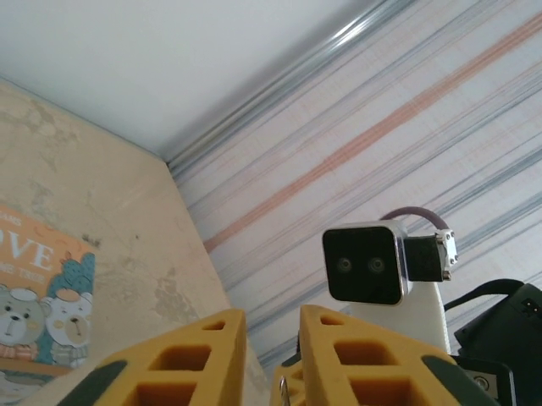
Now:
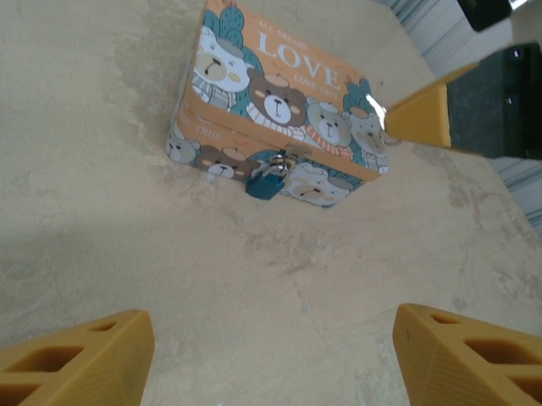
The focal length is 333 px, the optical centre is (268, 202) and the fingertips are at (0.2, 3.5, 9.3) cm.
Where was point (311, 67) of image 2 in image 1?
[16, 246]
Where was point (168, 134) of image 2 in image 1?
out of view
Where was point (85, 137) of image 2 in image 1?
out of view
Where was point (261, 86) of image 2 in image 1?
out of view
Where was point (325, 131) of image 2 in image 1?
[4, 328]
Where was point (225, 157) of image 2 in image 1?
out of view
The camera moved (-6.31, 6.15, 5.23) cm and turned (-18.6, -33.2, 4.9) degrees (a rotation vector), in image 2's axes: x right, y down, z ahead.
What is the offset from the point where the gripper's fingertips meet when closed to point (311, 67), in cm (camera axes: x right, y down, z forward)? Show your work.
In image 1: (16, 246)
Lens distortion: small
Without the rotation = (16, 246) rotated by (18.6, 33.2, -4.9) degrees = (245, 146)
Shift in y = 146 - 67 = 79 px
Pixels from centre = 146 - 202 = -56 px
Depth = (focal length · move down - pixels from centre · move ahead) / shift = (333 · 6.15 - (-56) · 5.23) / 79 = (2047.95 - (-292.88)) / 79 = 2340.83 / 79 = 29.6 cm
Right of the camera = (x - centre x) · depth / focal length = (311 - 268) · 29.6 / 333 = 3.8 cm
Down from the camera = (y - centre y) · depth / focal length = (67 - 202) · 29.6 / 333 = -12.0 cm
From the fingertips = (right, down, depth) - fingertips = (3.8, -12.0, 29.6) - (0.2, 3.5, 9.3) = (3.6, -15.5, 20.3) cm
Would closing now pinch that exact spot? no
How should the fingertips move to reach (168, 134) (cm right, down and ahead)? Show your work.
In image 1: out of view, so can't triangulate
Estimated depth ≈ 25.6 cm
Right of the camera = (x - centre x) · depth / focal length = (168 - 268) · 25.6 / 333 = -7.7 cm
Down from the camera = (y - centre y) · depth / focal length = (134 - 202) · 25.6 / 333 = -5.2 cm
From the fingertips = (right, down, depth) - fingertips = (-7.7, -5.2, 25.6) - (0.2, 3.5, 9.3) = (-7.9, -8.7, 16.3) cm
Would closing now pinch that exact spot? no
